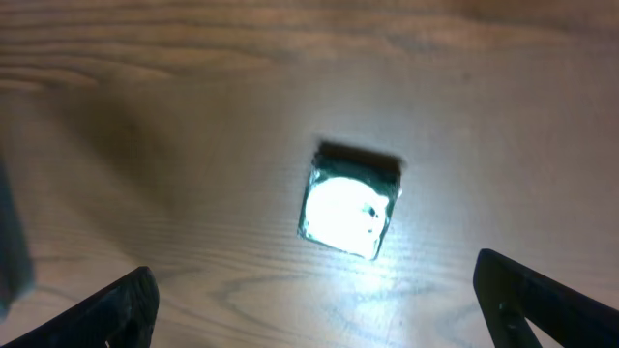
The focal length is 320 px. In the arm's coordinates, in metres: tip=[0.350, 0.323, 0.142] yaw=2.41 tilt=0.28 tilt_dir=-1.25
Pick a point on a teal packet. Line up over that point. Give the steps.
Teal packet: pixel (353, 184)
Spot straight below the gripper: (354, 171)
Offset right in the picture ≈ 0.000 m
Offset up in the picture ≈ -0.009 m
Picture right, in the arm's axes = (cos(yaw), sin(yaw)) = (cos(2.41), sin(2.41)) = (-0.744, 0.668)
Picture up, in the arm's axes = (-sin(yaw), cos(yaw)) = (-0.668, -0.744)
Move = offset right × picture right + offset up × picture up = 0.000 × (-0.744, 0.668) + (-0.009) × (-0.668, -0.744) = (0.006, 0.007) m
New position = tip + move = (0.350, 0.323) + (0.006, 0.007) = (0.356, 0.330) m
Distance to move = √(0.006² + 0.007²) = 0.009 m
Lined up before moving (within 0.02 m)? 0.009 < 0.02, so yes
